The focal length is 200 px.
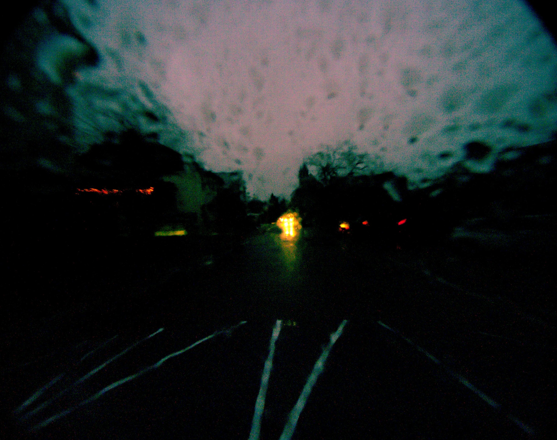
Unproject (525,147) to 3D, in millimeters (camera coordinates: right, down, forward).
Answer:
(29445, -8925, 23430)

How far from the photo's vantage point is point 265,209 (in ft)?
200

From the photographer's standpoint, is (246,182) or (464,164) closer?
(246,182)

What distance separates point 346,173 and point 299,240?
22.3m

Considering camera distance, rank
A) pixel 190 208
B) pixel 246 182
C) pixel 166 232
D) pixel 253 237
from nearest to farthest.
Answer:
pixel 166 232
pixel 253 237
pixel 190 208
pixel 246 182

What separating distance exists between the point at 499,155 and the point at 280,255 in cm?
3473

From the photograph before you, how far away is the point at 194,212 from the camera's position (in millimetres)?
18901

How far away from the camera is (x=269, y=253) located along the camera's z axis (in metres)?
9.37

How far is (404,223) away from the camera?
16.3 meters

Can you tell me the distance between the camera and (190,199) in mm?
18808

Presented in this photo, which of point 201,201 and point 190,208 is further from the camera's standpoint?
point 201,201

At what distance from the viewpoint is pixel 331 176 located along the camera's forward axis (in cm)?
2873

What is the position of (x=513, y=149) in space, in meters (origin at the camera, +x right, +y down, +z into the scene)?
(29.12, -9.01, 24.37)

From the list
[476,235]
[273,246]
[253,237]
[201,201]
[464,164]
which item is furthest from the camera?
[464,164]

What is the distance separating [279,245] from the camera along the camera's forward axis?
11.9 metres

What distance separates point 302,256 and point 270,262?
152cm

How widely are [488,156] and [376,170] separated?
22.4 metres

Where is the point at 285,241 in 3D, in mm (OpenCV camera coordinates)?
(442, 1362, 13775)

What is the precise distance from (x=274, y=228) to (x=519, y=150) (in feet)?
105

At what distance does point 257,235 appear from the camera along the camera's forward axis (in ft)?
62.5

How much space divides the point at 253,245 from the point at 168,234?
24.4 ft

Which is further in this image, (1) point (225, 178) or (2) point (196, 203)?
(1) point (225, 178)

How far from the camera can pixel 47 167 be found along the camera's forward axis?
5225 mm
